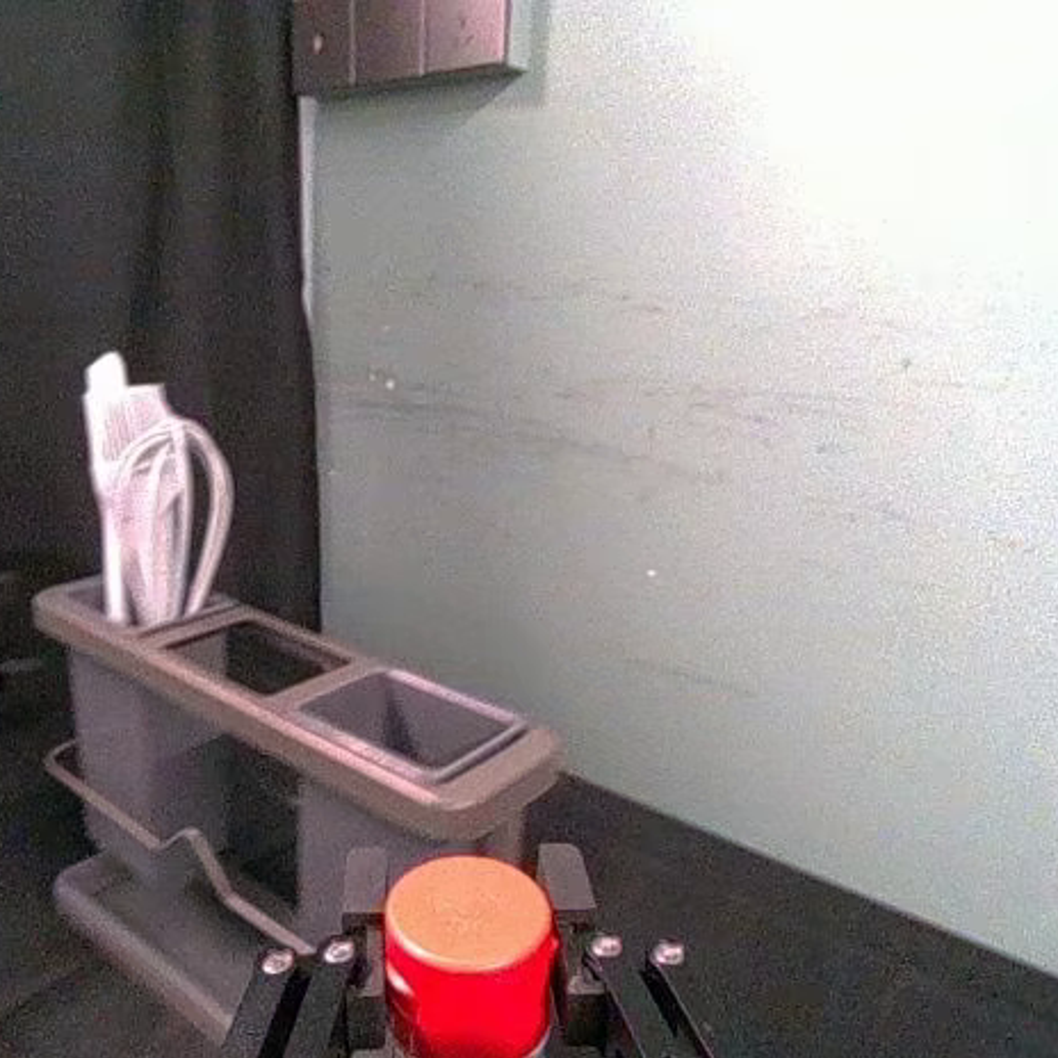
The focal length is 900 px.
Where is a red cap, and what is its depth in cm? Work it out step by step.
Location: (466, 949)
Endpoints: (384, 961), (555, 961)
Size in the image = 555 − 384 = 171 px
Actual size ≈ 2.5 cm
Depth = focal length × actual size ÷ size in the image = 900 × 2.5 ÷ 171 = 13.2 cm
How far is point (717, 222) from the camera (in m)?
0.735
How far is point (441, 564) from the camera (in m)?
1.009
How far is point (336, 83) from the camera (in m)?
0.892
